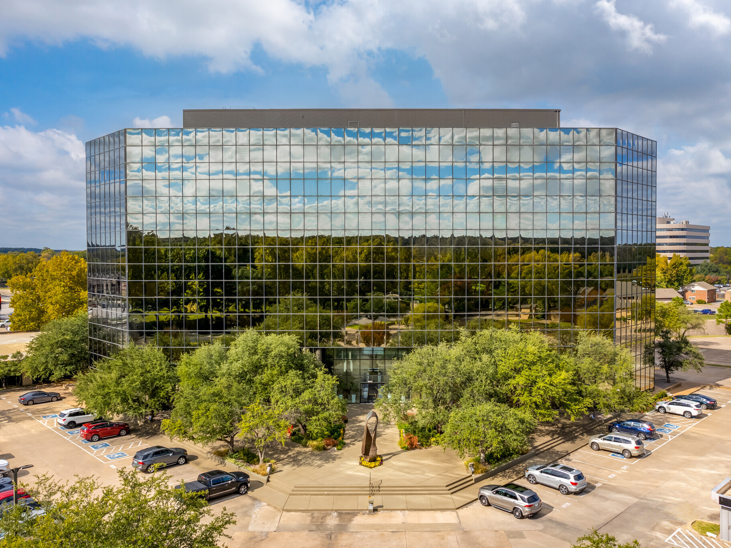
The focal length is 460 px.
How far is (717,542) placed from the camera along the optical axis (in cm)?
2093

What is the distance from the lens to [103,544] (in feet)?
42.5

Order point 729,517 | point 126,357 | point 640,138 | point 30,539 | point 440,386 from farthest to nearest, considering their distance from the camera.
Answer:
point 640,138, point 126,357, point 440,386, point 729,517, point 30,539

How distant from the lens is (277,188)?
42.3 metres

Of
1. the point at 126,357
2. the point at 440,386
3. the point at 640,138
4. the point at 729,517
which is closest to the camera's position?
the point at 729,517

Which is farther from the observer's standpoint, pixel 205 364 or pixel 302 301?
pixel 302 301

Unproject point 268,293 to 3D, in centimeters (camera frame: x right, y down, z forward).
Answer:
(-897, 181, 4217)

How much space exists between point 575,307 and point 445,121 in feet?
71.1

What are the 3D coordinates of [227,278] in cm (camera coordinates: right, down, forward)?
(-1269, 40, 4201)

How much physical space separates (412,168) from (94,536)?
1420 inches

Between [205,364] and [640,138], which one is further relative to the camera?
[640,138]

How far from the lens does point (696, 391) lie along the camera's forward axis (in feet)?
156

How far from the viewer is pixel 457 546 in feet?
68.6

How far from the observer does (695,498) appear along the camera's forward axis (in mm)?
25058

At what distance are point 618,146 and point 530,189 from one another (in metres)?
9.40

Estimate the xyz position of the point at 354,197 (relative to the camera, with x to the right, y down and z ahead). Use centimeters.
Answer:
(-104, -708, 4229)

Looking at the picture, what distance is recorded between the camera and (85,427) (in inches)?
1356

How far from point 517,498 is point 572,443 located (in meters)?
12.8

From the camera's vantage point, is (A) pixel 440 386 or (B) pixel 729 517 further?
(A) pixel 440 386

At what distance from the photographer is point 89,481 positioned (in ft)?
93.4

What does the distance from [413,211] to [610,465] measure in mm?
25054

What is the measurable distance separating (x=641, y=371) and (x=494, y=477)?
2641cm

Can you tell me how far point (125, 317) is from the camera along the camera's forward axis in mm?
42721
